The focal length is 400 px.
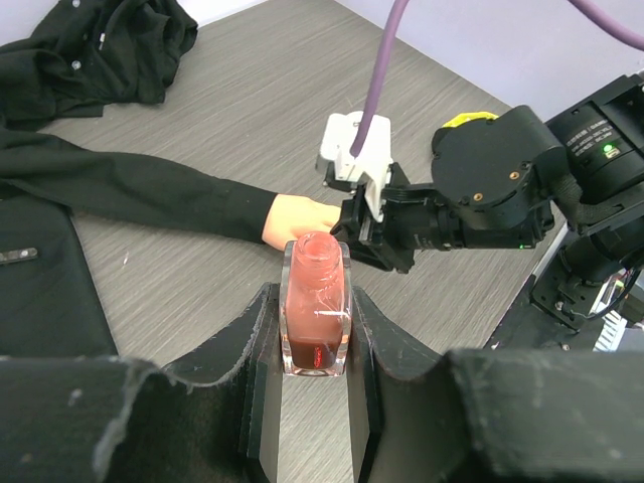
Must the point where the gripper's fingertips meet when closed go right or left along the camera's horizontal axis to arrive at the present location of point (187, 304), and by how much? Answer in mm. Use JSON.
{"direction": "left", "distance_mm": 146}

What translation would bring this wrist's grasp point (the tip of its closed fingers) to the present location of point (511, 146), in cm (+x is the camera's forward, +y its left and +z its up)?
(6.9, -10.8, 7.2)

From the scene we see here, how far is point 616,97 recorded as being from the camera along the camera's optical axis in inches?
9.96

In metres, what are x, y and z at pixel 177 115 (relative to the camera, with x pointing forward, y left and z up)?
(0.590, 0.218, 0.192)

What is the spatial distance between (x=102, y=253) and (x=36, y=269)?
0.065 metres

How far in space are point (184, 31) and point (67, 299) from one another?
47.9 centimetres

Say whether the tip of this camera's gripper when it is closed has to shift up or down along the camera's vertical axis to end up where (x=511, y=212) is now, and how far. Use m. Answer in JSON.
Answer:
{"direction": "up", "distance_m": 0.036}

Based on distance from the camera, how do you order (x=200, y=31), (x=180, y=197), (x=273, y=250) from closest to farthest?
(x=180, y=197)
(x=273, y=250)
(x=200, y=31)

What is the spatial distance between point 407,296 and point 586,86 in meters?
0.504

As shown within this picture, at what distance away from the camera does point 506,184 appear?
0.214m

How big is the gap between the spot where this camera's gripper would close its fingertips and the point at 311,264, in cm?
4.5

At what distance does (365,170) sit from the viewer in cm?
26.3

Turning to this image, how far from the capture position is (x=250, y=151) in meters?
0.572

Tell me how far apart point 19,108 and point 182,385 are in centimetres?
60.6

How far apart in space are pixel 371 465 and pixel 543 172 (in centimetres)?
20.6

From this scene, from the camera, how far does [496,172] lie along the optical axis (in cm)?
21.9

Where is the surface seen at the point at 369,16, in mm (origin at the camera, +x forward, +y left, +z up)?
(820, -98, 475)

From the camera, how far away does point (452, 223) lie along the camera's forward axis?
29.7 cm

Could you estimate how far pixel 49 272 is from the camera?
0.423 m

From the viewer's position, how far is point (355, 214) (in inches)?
12.22

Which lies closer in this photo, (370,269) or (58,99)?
(370,269)

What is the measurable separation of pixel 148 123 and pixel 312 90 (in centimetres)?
26.9

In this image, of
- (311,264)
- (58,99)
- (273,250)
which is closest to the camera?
(311,264)

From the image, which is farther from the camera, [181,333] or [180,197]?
[180,197]

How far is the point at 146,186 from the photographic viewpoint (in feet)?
1.497

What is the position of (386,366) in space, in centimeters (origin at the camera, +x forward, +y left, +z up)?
(7.1, -1.1, -2.2)

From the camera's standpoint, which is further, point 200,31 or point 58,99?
point 200,31
